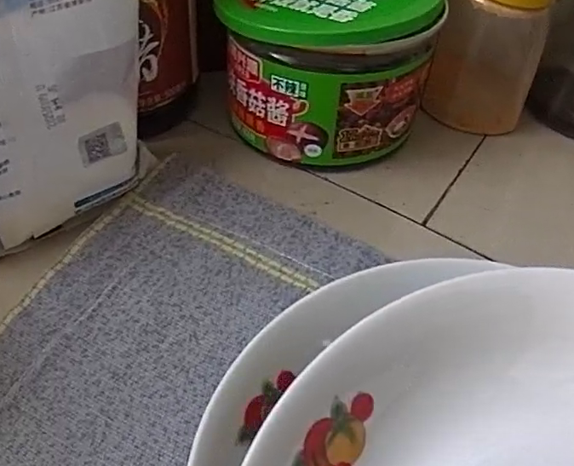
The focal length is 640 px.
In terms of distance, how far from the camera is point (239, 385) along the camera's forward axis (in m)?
0.185

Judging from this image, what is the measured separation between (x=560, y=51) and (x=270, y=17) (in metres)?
0.159

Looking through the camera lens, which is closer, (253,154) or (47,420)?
(47,420)

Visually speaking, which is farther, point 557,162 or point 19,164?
point 557,162

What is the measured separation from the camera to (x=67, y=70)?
9.25 inches

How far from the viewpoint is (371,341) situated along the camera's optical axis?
5.76 inches

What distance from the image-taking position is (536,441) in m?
0.148

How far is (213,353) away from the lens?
235mm

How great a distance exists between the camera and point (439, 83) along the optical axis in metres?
0.320

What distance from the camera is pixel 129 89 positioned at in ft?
0.835

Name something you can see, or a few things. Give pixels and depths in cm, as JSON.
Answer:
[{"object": "green-lidded jar", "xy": [333, 60], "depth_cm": 25.4}, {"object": "grey cloth mat", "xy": [65, 350], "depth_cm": 23.4}, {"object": "yellow-lidded jar", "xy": [495, 43], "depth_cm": 29.2}, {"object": "white plate", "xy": [559, 418], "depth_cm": 15.1}]

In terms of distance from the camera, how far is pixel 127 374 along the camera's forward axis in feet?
0.749

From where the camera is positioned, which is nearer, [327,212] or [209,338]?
[209,338]

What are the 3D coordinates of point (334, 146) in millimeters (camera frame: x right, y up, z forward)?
(21, 40, 289)

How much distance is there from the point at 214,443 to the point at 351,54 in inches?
6.32

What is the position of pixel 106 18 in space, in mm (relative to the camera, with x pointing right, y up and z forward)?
(-71, 86, 232)

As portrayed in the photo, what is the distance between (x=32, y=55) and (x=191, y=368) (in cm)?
13.5

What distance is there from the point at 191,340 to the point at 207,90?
0.517ft
